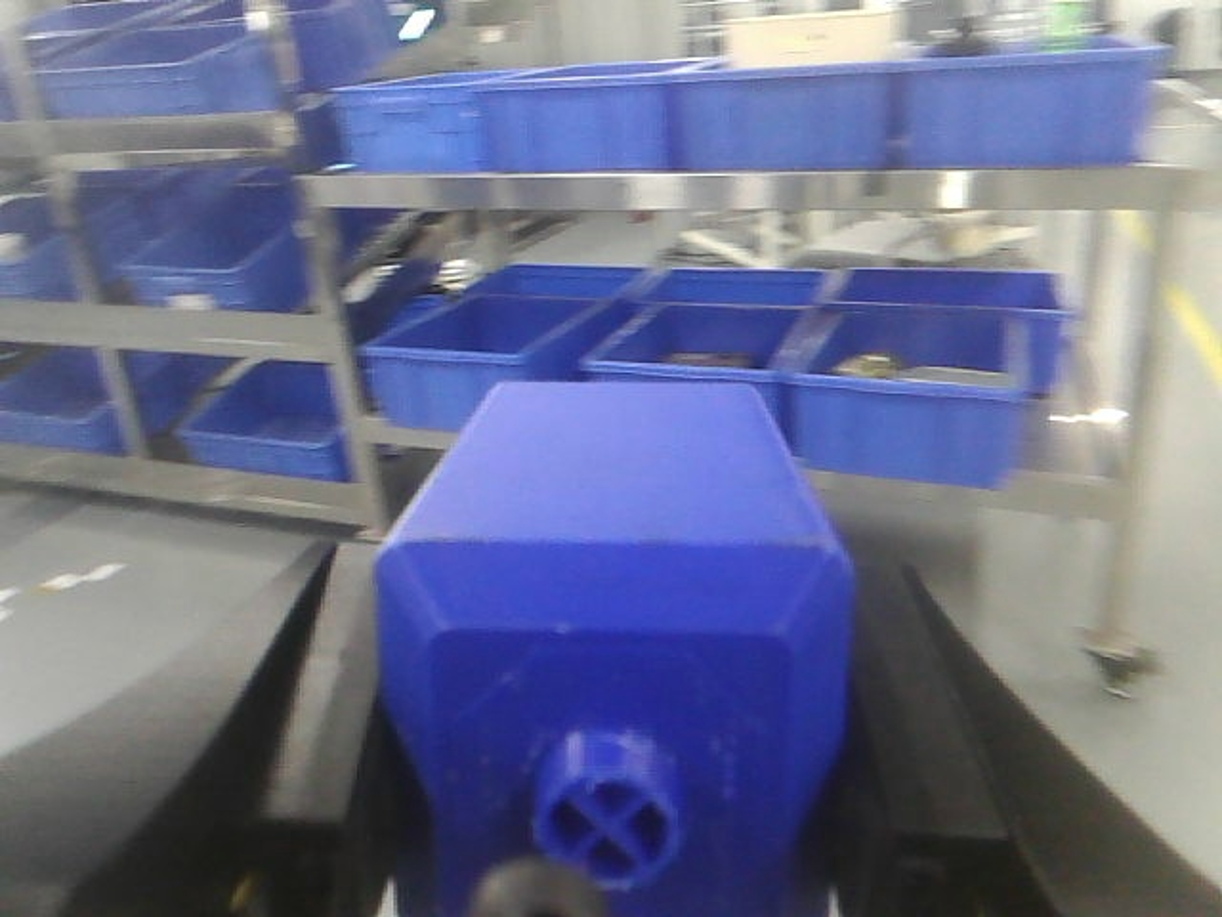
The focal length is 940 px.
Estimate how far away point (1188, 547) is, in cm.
198.1
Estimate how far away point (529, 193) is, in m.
1.688
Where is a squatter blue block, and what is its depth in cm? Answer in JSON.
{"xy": [617, 574], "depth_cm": 8.3}
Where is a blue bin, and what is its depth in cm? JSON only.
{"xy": [1020, 106], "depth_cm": 141.1}
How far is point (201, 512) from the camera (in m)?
2.445
